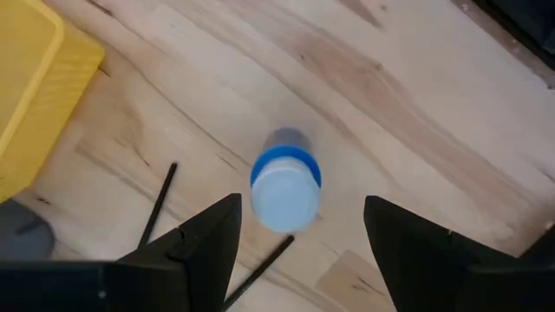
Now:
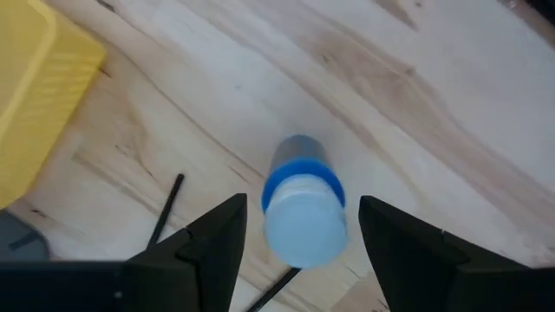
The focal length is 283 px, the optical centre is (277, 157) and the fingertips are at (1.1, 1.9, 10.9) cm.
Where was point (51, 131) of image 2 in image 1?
[56, 124]
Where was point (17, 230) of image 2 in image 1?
[23, 217]
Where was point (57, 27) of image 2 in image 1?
[63, 31]
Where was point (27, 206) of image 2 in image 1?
[33, 195]
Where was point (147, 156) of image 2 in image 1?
[144, 147]
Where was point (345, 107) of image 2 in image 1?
[322, 100]
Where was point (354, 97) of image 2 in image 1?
[329, 91]
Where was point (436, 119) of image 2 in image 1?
[403, 109]
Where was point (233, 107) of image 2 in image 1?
[222, 102]
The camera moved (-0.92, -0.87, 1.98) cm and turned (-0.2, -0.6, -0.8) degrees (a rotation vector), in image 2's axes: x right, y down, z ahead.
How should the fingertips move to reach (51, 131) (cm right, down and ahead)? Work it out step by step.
In image 1: (56, 124)
Lens distortion: small, but the point shifts too little to triangulate reliably
Estimated depth ~ 17.3 cm
Right of the camera ~ -14.0 cm
Down from the camera ~ -1.6 cm
Offset = (right, down, depth) - fingertips = (-14.0, -1.6, 17.3) - (1.1, 1.9, 10.9) = (-15.1, -3.5, 6.4) cm
Between the fingers? no
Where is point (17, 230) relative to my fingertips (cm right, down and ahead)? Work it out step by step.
In image 1: (23, 217)
Lens distortion: small
Corrected for the turn = (23, 217) rotated by (0.2, 0.6, 0.8) degrees = (28, 212)
Parallax in y = 212 - 230 = -18 px
Pixels from centre = 212 - 157 = 55 px
Depth = (focal length * move down - pixels from centre * move ahead) / parallax = (283 * (-0.87) - 55 * 1.98) / (-18) = (-246.21 - 108.9) / (-18) = -355.11 / (-18) = 19.7 cm
Right of the camera ~ -18.3 cm
Down from the camera ~ 5.2 cm
Offset = (right, down, depth) - fingertips = (-18.3, 5.2, 19.7) - (1.1, 1.9, 10.9) = (-19.4, 3.3, 8.8) cm
Between the fingers? no
